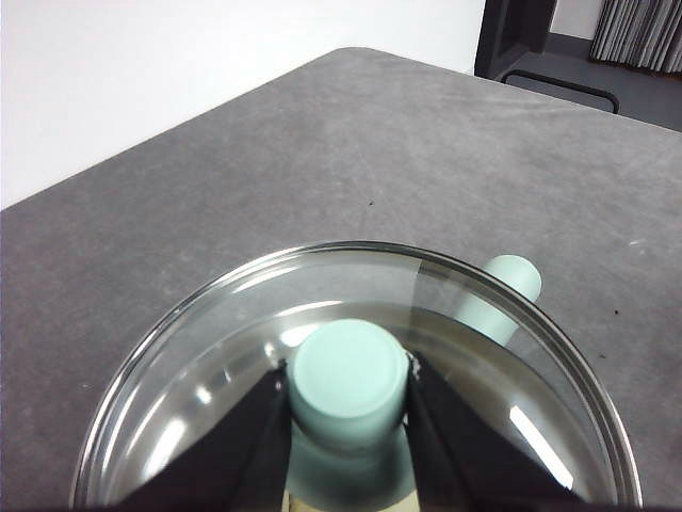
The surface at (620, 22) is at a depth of 262.2cm.
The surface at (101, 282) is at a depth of 40.8cm.
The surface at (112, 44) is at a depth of 50.4cm.
